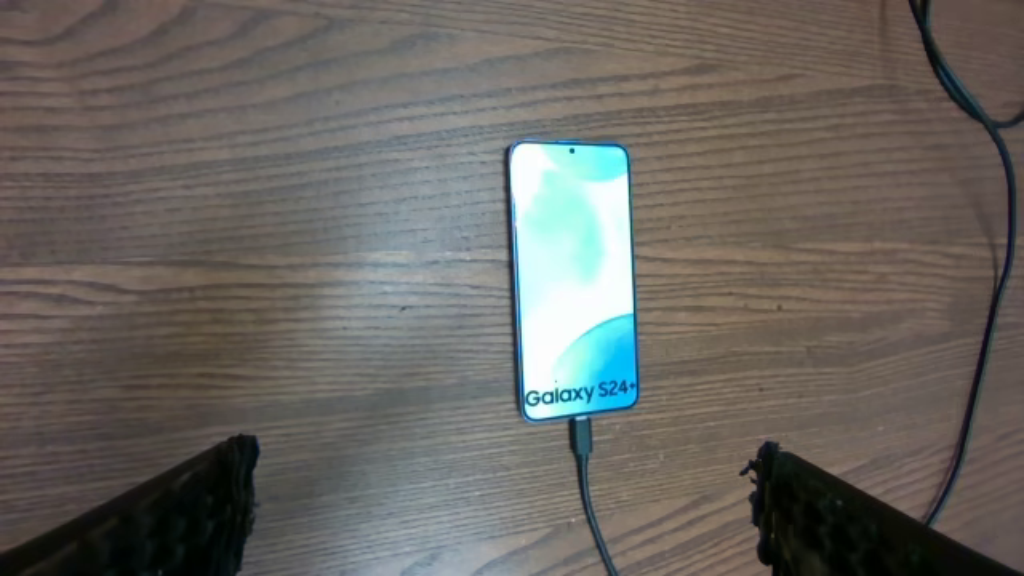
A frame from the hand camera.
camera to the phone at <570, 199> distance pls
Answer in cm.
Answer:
29.6
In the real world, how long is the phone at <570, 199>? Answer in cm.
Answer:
15.5
